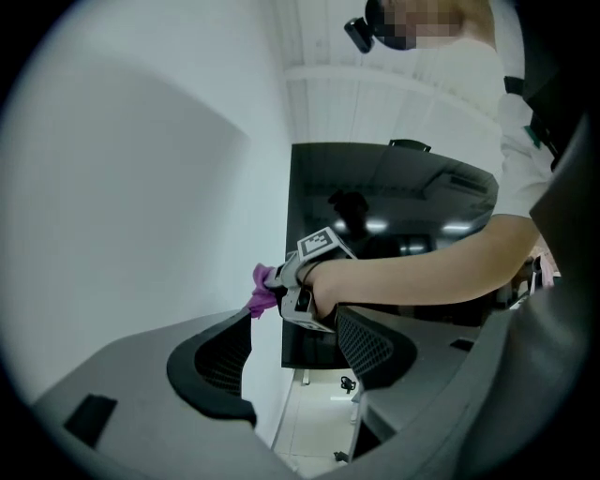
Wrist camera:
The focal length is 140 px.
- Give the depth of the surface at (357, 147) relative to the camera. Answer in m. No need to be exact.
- around 0.45 meters
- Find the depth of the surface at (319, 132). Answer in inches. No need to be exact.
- around 59 inches
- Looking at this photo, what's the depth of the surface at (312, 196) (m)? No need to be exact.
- around 0.40 meters
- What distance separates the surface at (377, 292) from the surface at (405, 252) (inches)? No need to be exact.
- around 9 inches
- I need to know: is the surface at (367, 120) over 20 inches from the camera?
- yep
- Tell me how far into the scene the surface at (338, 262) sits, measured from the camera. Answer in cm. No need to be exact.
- around 19 centimeters
